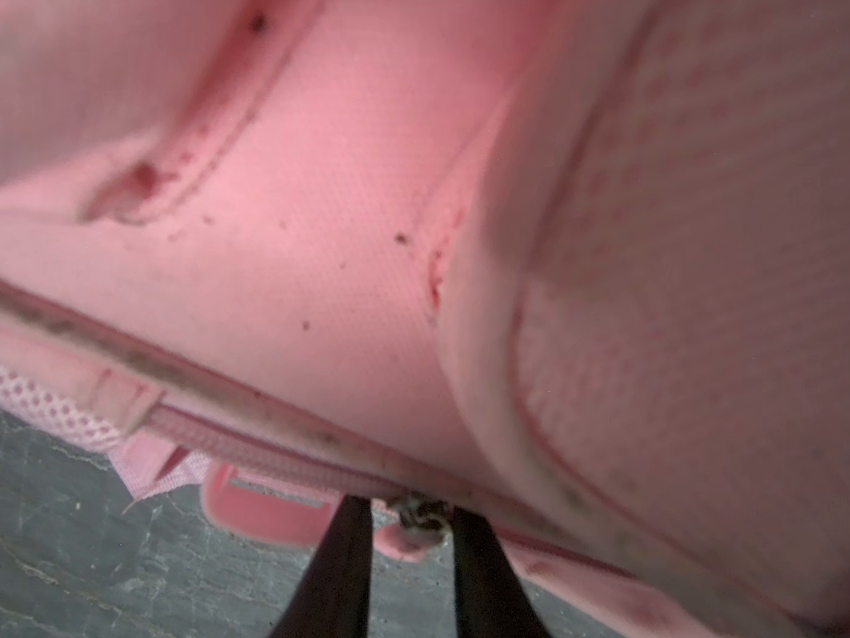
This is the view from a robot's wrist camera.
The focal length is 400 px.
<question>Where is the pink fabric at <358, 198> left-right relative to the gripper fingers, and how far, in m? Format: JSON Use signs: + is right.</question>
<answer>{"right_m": -0.006}</answer>
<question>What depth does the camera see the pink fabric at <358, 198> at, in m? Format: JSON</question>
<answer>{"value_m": 0.052}</answer>
